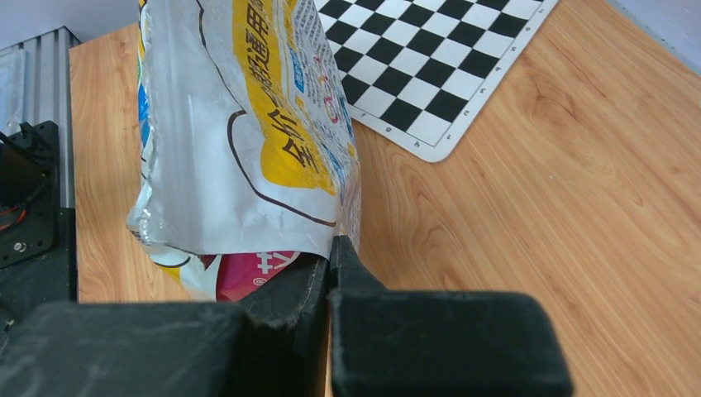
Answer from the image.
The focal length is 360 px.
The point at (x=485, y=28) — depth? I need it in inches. 17.7 inches
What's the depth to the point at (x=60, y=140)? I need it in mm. 477 millimetres
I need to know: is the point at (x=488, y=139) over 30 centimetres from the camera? yes
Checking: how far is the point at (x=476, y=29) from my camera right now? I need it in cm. 45.1 centimetres
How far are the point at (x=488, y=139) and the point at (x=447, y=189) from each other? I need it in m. 0.076 metres
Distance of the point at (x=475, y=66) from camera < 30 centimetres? no
